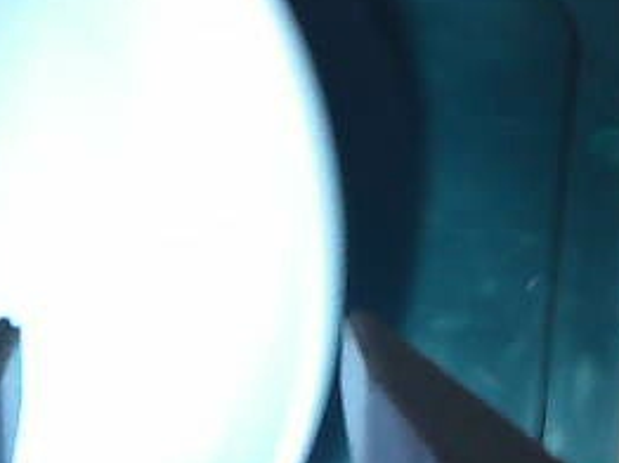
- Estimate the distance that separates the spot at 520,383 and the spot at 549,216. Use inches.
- About 1.2 inches
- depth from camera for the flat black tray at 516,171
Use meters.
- About 0.194 meters
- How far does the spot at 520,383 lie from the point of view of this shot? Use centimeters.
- About 19.7 centimeters
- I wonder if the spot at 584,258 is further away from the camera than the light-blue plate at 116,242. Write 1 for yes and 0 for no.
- 0
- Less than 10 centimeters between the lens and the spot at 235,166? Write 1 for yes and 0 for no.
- 0
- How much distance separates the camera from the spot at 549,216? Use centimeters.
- About 19.3 centimeters
